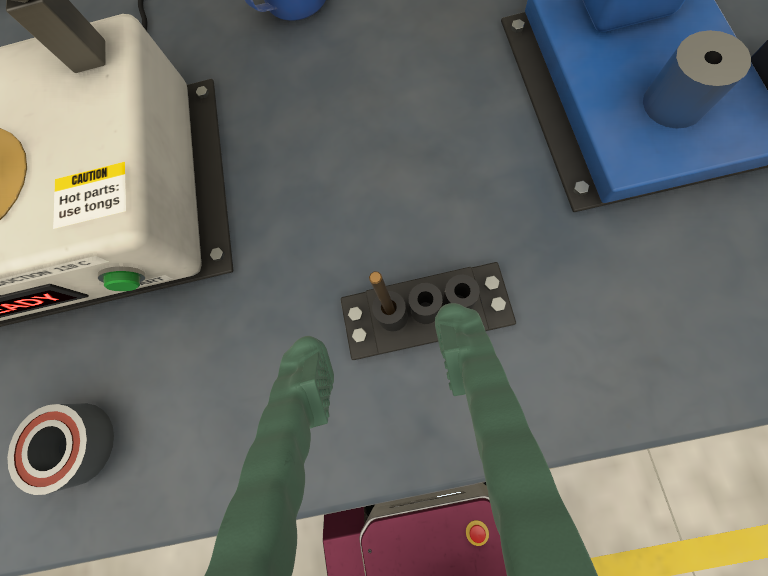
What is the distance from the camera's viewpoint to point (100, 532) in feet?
1.11

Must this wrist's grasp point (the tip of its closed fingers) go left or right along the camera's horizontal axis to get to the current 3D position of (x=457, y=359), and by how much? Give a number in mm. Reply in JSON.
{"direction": "right", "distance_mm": 25}

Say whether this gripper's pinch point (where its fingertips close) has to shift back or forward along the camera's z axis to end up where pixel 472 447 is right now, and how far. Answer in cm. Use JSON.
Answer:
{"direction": "forward", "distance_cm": 15.3}

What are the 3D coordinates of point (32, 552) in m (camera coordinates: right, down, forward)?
(-0.306, 0.230, 0.340)

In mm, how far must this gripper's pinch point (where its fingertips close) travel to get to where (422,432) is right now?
190

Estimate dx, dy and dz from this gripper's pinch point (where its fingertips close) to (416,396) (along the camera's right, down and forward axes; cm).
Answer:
(2.8, 6.8, 16.8)

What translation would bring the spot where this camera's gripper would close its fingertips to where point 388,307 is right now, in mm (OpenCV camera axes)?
(4, -12, 125)

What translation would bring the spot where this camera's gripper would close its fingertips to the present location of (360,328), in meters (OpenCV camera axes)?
(-0.021, 0.010, 0.179)

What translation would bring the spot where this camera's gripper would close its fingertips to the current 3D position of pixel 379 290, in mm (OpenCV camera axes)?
(-3, -25, 75)

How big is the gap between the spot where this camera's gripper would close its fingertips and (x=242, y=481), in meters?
0.09

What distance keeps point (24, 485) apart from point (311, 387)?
358mm

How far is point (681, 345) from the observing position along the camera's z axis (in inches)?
12.90

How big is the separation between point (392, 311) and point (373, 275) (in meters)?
0.09

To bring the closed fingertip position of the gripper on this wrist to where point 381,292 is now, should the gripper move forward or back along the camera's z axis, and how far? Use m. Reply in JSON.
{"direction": "forward", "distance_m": 0.081}

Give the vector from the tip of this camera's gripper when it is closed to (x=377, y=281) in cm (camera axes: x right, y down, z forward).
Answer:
(-0.4, -3.0, 6.0)

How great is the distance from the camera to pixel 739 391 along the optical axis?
31.4 centimetres

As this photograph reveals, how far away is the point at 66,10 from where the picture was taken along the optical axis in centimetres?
30.8

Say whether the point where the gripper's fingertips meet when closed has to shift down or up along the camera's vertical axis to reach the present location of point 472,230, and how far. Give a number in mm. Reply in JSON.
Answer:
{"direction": "up", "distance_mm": 81}

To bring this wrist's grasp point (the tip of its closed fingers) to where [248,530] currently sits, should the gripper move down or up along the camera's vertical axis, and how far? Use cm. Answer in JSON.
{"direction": "down", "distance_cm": 2.2}
